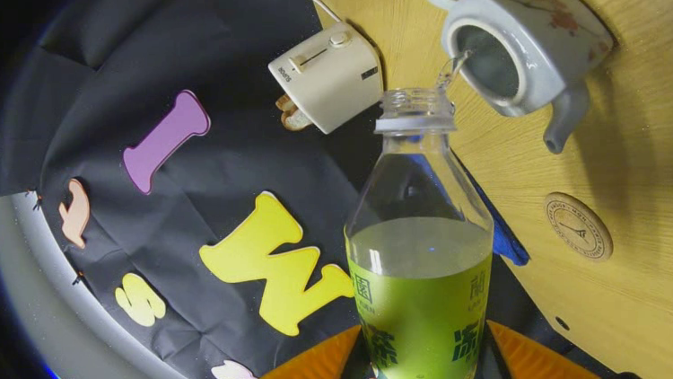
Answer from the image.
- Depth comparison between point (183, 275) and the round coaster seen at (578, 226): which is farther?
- I think point (183, 275).
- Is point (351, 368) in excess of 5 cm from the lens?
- Yep.
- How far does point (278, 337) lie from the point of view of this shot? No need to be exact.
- The camera is 68 cm from point (278, 337).
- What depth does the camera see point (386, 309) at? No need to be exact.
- Close to 9 cm.
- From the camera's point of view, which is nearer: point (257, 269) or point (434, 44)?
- Point (434, 44) sits closer.
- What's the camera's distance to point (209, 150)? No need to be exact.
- It's 68 cm away.
